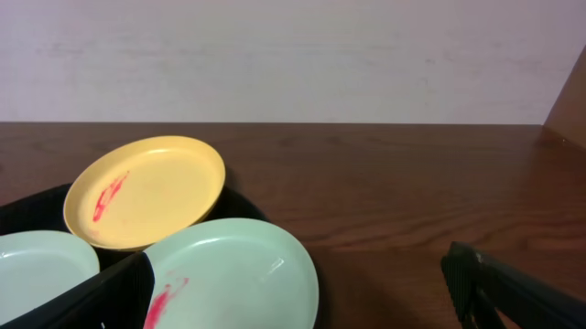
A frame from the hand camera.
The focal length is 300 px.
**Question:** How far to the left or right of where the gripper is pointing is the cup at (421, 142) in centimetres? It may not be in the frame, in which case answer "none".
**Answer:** none

**Question:** How much further along its pointing direction must the tool tip go to reach the level of the yellow plate at (146, 192) in centimetres? It may not be in the frame, in which case answer "none".
**Answer:** 24.7

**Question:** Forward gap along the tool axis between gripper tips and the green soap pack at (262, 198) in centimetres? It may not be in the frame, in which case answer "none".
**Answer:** none

